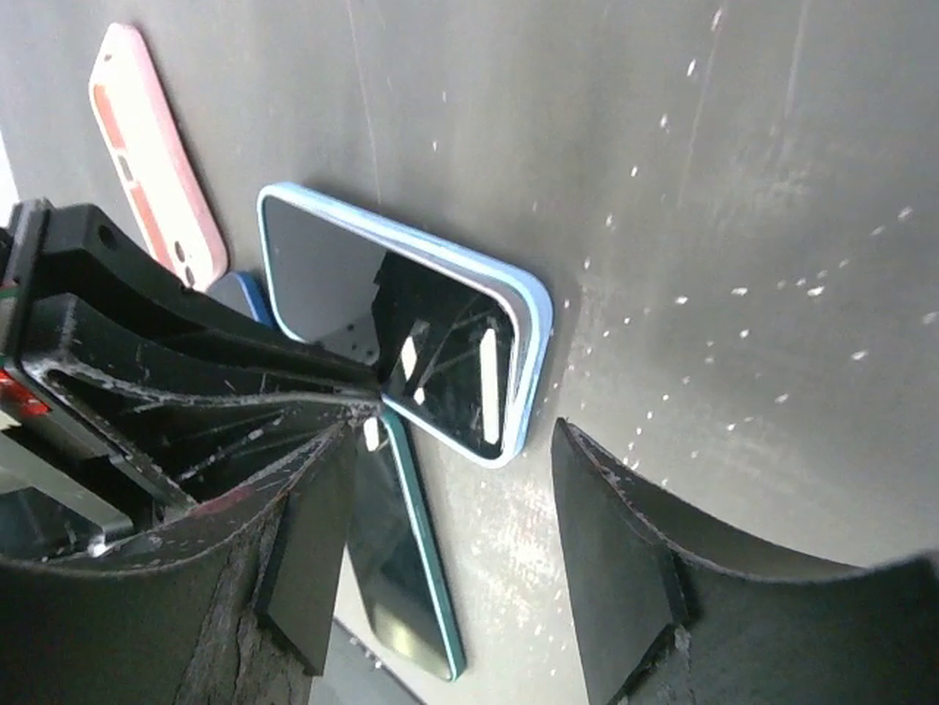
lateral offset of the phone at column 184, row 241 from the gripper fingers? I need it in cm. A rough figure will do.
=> 17 cm to the left
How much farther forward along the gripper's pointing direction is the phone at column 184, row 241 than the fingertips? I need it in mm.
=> 200 mm
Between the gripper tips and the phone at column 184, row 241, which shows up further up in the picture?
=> the phone at column 184, row 241
